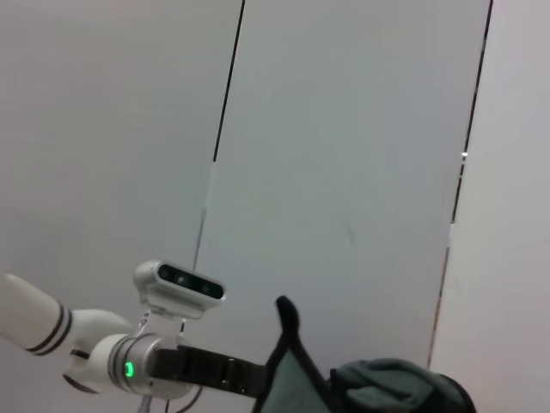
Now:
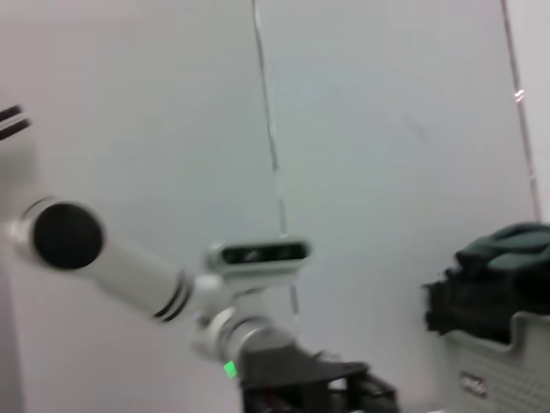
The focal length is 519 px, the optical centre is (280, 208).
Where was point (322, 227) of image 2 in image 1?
[222, 297]
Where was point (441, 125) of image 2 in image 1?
[366, 234]
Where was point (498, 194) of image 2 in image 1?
[398, 315]
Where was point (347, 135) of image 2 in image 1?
[275, 216]
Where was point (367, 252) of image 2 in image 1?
[257, 333]
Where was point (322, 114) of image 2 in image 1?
[258, 190]
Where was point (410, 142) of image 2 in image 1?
[332, 241]
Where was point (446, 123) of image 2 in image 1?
[372, 234]
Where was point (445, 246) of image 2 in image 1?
[332, 349]
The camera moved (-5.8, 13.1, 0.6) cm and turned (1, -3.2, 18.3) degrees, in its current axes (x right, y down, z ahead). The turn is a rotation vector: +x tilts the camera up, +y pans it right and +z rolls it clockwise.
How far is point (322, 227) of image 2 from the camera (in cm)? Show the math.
Same point in image 1: (222, 297)
Lens distortion: small
Corrected for the turn = (222, 297) rotated by (-1, 3.2, -18.3) degrees = (283, 315)
Shift in y = 315 - 227 = 88 px
Pixels from centre = 315 - 208 = 107 px
Depth = (focal length * move down - pixels from centre * move ahead) / shift = (519 * 13.1 - 107 * 0.6) / 88 = (6798.9 - 64.2) / 88 = 6734.7 / 88 = 76.5 cm
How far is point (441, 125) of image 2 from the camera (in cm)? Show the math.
Same point in image 1: (366, 234)
Lens distortion: small
Corrected for the turn = (366, 234) rotated by (-1, 3.2, -18.3) degrees = (401, 210)
Shift in y = 210 - 125 = 85 px
Pixels from centre = 210 - 208 = 2 px
Depth = (focal length * move down - pixels from centre * move ahead) / shift = (519 * 13.1 - 2 * 0.6) / 85 = (6798.9 - 1.2) / 85 = 6797.7 / 85 = 80.0 cm
